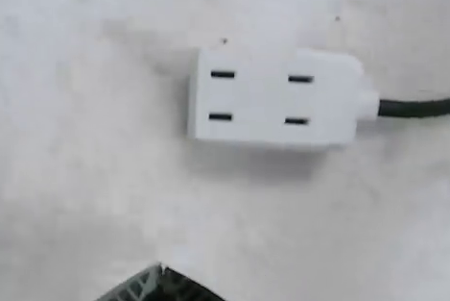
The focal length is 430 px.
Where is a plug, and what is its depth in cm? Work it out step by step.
Location: (304, 100)
Opposite edges: (189, 93), (378, 103)
Size in pixels = sqrt((378 - 189)^2 + (103 - 93)^2) = 189 px
Physical size ≈ 6.0 cm
Distance = focal length * physical size / size in pixels = 430 * 6.0 / 189 = 13.7 cm
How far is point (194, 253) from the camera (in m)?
0.159
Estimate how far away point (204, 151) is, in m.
0.147
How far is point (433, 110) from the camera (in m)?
0.138
